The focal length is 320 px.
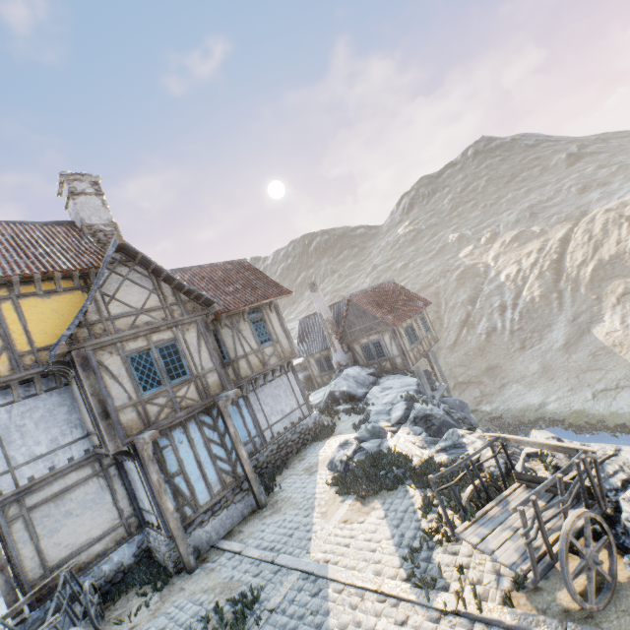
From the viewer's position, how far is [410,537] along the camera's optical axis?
681 centimetres

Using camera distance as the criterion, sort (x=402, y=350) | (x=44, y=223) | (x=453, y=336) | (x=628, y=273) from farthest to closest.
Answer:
(x=453, y=336) → (x=628, y=273) → (x=402, y=350) → (x=44, y=223)

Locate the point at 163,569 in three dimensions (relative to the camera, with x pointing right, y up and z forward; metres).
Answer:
(-4.37, -7.36, 9.12)

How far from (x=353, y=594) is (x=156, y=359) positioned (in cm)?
815

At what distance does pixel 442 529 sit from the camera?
6.70 metres

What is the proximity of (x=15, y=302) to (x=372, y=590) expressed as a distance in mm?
12131

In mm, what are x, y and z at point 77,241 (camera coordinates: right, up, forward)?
(-9286, 2865, 12305)

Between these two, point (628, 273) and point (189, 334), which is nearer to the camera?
point (189, 334)

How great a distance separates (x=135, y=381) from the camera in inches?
376

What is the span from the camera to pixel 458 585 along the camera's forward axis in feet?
17.7

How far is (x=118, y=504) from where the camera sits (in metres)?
10.2

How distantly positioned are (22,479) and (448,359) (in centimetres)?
4165

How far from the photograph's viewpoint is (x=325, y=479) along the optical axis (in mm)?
10852

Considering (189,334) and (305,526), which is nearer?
(305,526)

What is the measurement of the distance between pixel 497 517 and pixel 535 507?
1488 millimetres

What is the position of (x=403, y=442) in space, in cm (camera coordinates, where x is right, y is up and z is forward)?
(290, -419, 1035)

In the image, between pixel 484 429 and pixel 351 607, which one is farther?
pixel 484 429

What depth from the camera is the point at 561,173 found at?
75.2 m

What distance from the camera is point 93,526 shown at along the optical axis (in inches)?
380

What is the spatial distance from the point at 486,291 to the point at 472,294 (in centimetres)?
238

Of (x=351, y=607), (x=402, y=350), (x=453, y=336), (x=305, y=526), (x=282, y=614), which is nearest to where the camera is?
(x=351, y=607)

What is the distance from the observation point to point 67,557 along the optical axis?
9.03m

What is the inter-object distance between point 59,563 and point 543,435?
523 inches
